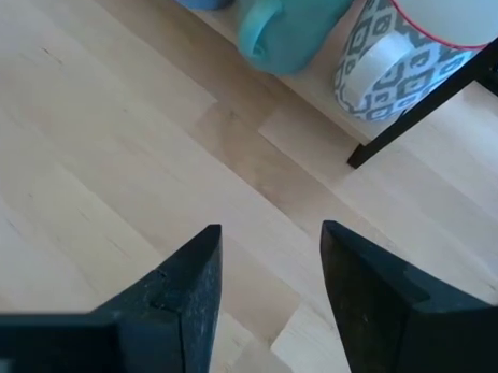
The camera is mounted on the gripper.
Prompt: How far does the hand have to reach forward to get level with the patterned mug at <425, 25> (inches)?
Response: 5.0

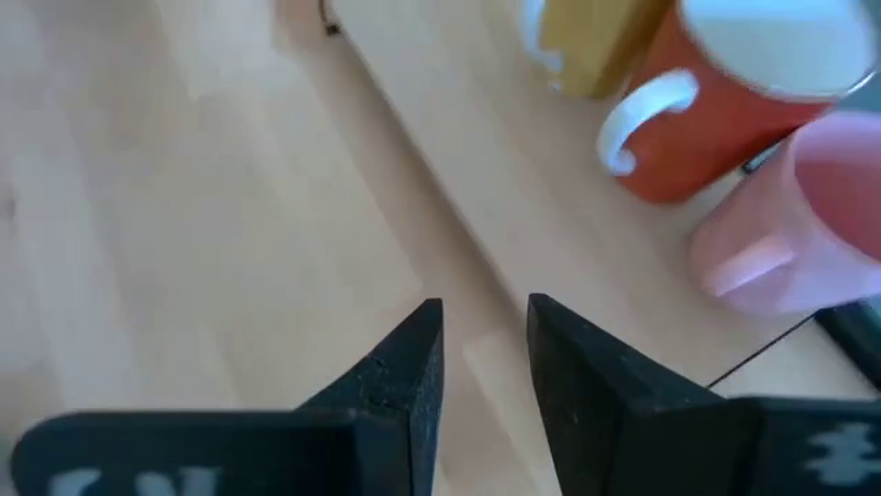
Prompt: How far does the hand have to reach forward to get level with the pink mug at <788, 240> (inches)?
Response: 3.9

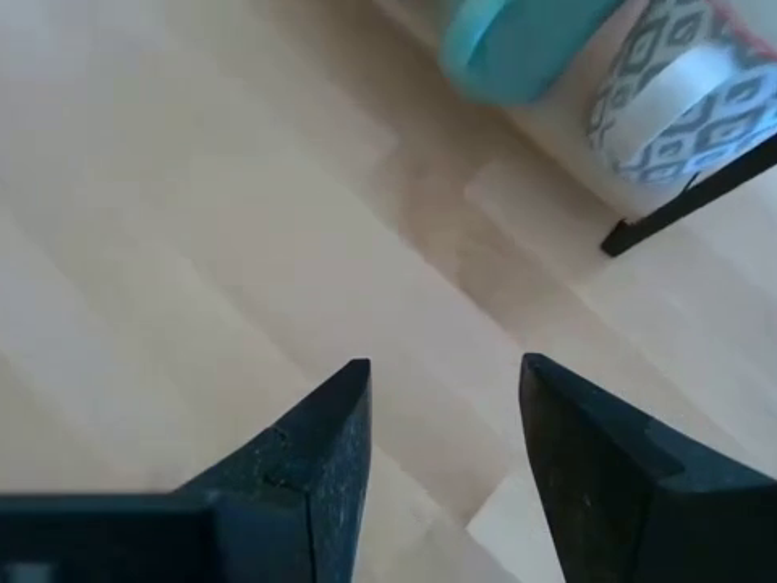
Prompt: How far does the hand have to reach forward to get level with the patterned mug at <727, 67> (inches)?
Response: 4.4

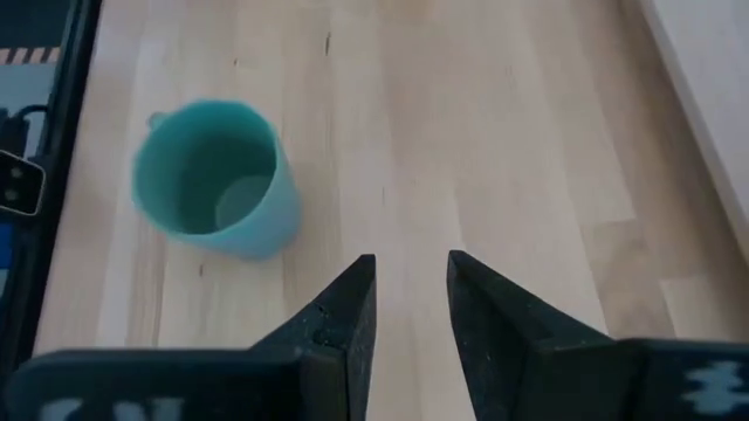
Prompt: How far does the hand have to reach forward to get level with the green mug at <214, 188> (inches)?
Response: 7.3

